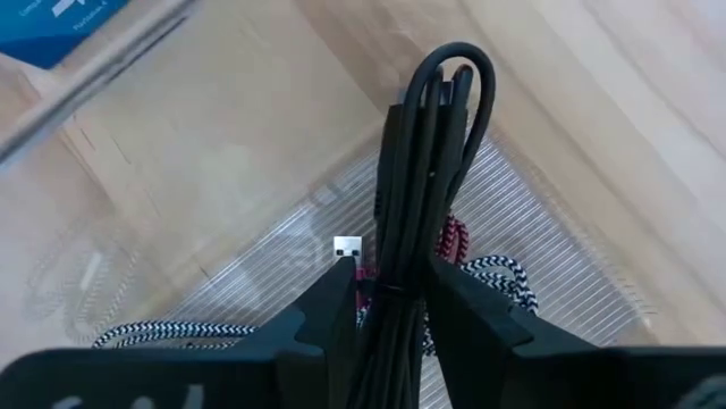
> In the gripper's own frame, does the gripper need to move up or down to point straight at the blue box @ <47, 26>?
up
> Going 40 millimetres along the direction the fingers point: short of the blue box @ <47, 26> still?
yes
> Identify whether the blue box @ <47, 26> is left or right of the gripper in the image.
left
